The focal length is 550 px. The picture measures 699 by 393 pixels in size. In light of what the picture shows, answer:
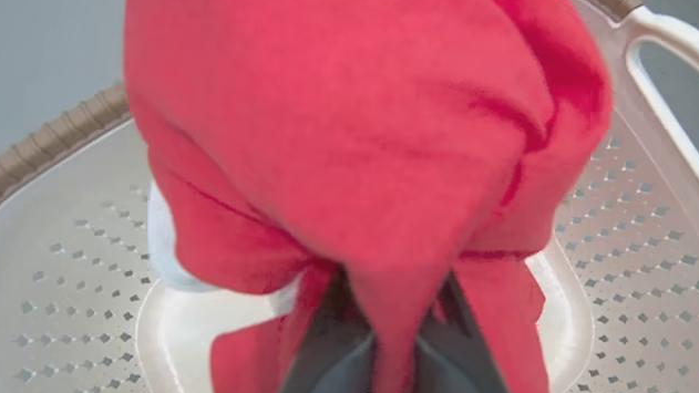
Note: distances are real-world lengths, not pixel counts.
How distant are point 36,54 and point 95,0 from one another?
0.053 meters

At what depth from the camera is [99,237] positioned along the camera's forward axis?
8.74 inches

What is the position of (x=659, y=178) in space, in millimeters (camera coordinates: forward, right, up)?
(239, 141, 8)

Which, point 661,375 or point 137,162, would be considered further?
point 661,375

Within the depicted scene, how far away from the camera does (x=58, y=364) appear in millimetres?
218

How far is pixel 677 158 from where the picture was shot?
8.85 inches

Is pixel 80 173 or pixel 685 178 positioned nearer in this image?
pixel 80 173

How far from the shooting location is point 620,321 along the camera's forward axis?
0.943 feet

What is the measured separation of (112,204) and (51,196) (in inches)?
1.07

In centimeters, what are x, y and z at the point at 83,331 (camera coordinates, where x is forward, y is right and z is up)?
(23.5, -11.4, -5.9)

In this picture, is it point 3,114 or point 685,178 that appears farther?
point 3,114

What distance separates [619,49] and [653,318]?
0.139m

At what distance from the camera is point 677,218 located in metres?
0.239

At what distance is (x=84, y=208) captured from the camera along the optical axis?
0.205 metres

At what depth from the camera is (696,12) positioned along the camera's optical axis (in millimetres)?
387

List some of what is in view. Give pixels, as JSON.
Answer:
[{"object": "red shirt", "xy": [355, 90]}]

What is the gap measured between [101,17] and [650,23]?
13.01 inches

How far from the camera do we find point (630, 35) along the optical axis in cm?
21.3
